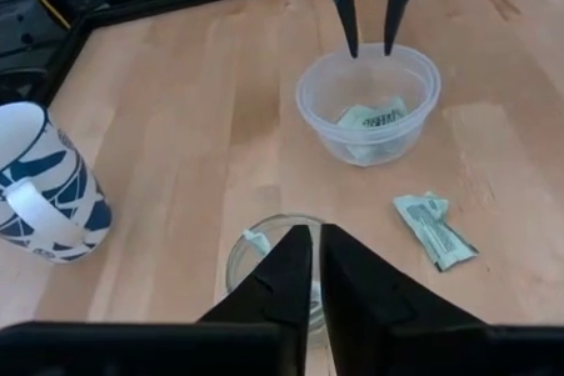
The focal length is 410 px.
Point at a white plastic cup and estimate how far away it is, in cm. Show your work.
Pixel: (345, 81)
Endpoints: (320, 137), (426, 57)
Size in the image = √((426 − 320)² + (137 − 57)²) = 133 px
Actual size ≈ 10.3 cm
Depth = focal length × actual size / size in the image = 410 × 10.3 / 133 = 31.8 cm
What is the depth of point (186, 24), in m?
0.55
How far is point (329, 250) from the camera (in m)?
0.09
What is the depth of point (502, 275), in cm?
24.0
